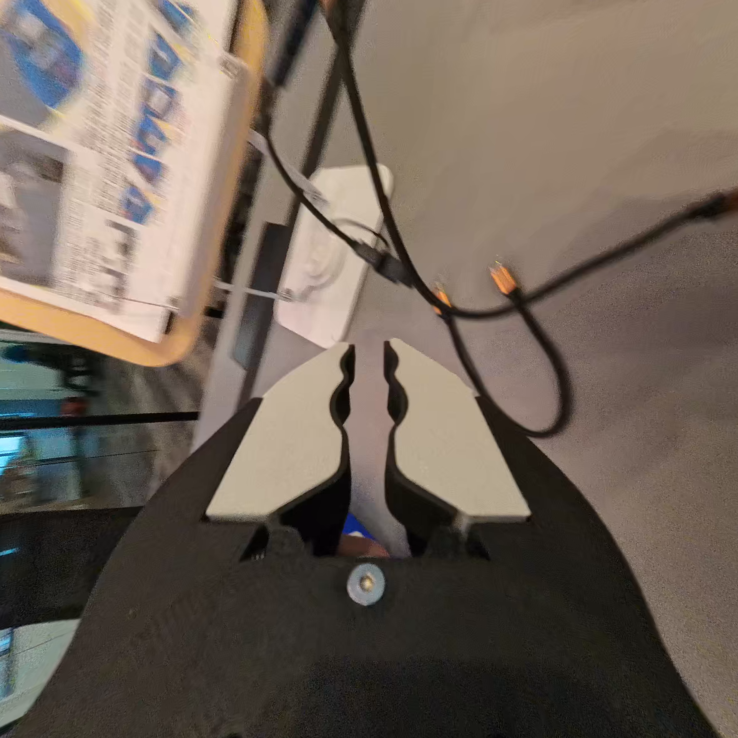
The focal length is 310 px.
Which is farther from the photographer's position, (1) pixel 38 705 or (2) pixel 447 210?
(2) pixel 447 210

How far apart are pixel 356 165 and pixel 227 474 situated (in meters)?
0.430

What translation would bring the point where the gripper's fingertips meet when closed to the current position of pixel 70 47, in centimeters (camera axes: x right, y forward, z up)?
(-23.8, 10.4, 24.7)

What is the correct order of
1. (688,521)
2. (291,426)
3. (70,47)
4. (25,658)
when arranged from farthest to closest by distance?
(25,658) → (70,47) → (688,521) → (291,426)

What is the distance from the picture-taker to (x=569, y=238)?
23.0 centimetres

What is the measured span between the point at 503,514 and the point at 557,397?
199mm

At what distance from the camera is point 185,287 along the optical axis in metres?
0.275

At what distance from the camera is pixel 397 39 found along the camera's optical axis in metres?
0.361

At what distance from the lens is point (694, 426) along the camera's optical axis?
18.1 cm

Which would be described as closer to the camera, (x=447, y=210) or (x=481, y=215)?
(x=481, y=215)

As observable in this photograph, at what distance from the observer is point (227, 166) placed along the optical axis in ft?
0.871

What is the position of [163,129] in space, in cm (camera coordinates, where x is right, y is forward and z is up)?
(-17.2, 25.9, 20.0)

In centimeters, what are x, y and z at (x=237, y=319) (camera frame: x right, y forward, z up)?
(-24.9, 58.6, 9.4)

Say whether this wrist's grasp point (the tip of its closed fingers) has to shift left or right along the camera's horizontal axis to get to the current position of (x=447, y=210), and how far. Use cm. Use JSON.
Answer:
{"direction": "right", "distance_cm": 7.6}

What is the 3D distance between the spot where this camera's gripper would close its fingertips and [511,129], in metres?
0.259

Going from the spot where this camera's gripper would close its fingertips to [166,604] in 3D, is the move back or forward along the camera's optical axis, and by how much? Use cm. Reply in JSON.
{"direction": "back", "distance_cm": 9.3}

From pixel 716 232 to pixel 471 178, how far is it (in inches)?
7.09

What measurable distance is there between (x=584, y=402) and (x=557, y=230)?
0.131 metres

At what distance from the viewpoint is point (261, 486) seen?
2.68 inches

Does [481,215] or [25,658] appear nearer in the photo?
[481,215]

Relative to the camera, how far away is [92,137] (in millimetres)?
261

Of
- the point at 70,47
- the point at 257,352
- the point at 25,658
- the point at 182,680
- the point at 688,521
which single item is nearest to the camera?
the point at 182,680

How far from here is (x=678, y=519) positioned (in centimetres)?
18.3

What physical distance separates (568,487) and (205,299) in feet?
1.059

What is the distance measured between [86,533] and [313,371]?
47.52 inches

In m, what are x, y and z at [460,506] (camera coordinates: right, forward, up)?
(0.019, 0.064, -0.029)

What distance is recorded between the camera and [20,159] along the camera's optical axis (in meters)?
0.265
